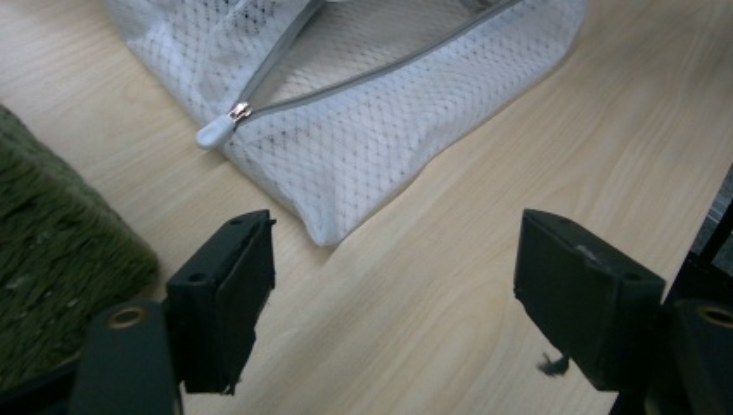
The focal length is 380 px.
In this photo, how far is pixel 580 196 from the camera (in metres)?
0.204

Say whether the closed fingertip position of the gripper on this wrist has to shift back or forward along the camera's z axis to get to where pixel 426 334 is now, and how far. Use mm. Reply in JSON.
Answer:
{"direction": "forward", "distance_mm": 48}

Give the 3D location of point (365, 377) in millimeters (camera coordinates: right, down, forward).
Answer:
(0, 69, 151)

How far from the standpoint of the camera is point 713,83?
25.8cm

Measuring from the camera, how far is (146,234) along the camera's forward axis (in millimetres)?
166

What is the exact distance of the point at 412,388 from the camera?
0.152 meters

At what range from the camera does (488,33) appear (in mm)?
242

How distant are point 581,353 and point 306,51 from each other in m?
0.207

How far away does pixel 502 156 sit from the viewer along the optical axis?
209mm

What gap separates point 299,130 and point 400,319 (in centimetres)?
10.5

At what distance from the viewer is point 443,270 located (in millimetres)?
175

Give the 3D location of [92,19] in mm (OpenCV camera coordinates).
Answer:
(-159, -109, 216)

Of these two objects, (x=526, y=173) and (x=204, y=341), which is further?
(x=526, y=173)

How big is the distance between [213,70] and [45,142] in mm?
86

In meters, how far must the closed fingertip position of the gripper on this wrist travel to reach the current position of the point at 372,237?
0.065

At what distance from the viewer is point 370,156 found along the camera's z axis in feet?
0.633

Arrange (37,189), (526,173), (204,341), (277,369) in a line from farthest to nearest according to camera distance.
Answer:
(526,173)
(277,369)
(37,189)
(204,341)

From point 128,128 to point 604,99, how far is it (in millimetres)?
279

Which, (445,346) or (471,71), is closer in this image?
(445,346)

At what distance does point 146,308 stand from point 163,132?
0.150 metres

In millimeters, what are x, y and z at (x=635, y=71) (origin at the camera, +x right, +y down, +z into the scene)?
(184, -93, 255)

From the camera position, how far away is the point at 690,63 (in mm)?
265

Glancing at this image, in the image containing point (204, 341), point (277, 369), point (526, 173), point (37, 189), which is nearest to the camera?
point (204, 341)

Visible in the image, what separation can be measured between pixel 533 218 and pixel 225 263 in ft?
0.237

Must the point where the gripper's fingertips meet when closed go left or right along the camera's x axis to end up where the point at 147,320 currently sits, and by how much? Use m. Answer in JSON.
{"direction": "left", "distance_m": 0.047}

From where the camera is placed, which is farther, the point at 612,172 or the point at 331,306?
the point at 612,172

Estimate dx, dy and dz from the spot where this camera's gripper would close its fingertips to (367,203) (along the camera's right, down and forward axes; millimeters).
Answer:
(-9, -10, 67)
